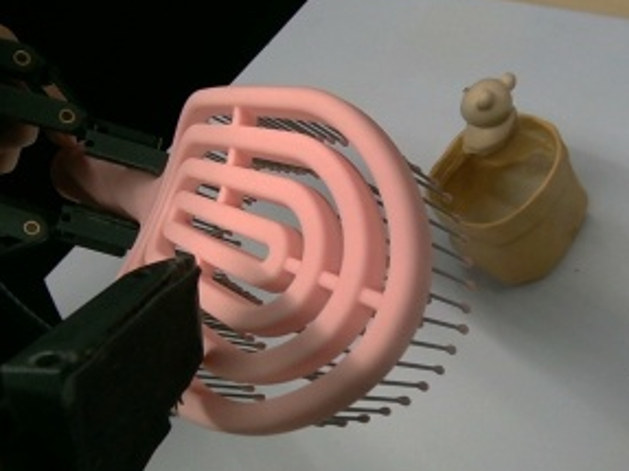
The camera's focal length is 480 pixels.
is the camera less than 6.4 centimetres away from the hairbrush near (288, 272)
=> No
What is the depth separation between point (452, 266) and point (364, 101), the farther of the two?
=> 12.7 centimetres
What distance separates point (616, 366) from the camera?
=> 23.2 centimetres
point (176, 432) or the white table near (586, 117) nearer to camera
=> The white table near (586, 117)
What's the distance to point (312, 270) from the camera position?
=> 11.0 centimetres
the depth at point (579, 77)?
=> 32.7 centimetres
